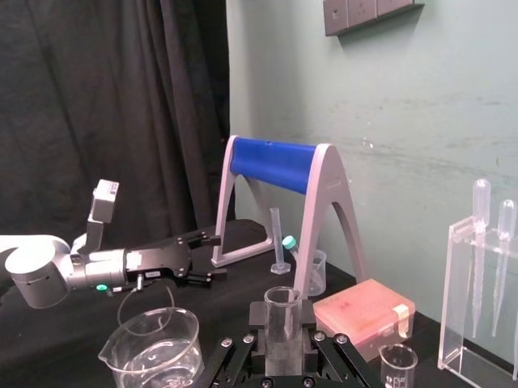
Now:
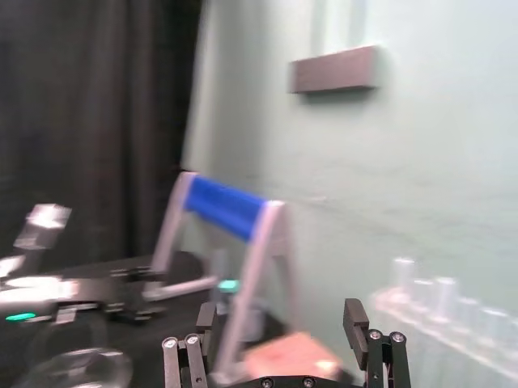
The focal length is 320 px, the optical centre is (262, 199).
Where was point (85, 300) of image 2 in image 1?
[153, 267]
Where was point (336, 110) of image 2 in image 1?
[379, 43]
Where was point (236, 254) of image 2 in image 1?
[292, 217]
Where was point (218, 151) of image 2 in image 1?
[258, 116]
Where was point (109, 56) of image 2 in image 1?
[138, 37]
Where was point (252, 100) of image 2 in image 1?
[286, 54]
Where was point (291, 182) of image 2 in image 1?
[339, 133]
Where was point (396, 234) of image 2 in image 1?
[466, 168]
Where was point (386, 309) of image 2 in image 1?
[468, 241]
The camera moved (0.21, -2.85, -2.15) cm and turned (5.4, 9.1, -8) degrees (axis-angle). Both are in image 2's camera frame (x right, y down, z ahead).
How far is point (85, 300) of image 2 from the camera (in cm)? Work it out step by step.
Match in image 1: (153, 267)
Lens distortion: small
Corrected for the turn = (153, 267) rotated by (-5.4, -9.1, 8) degrees = (77, 284)
Shift in y = 284 - 300 = -16 px
Pixels from centre = 284 - 199 = 85 px
Depth = (focal length × move down - pixels from centre × move ahead) / shift = (320 × (-2.85) - 85 × (-2.15)) / (-16) = (-912 - (-182.75)) / (-16) = -729.25 / (-16) = 45.6 cm
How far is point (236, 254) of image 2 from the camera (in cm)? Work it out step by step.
Match in image 1: (292, 217)
Lens distortion: small
Corrected for the turn = (292, 217) rotated by (-5.4, -9.1, 8) degrees = (236, 248)
Shift in y = 248 - 254 = -6 px, too small to triangulate
Depth by eye ≈ 124.2 cm
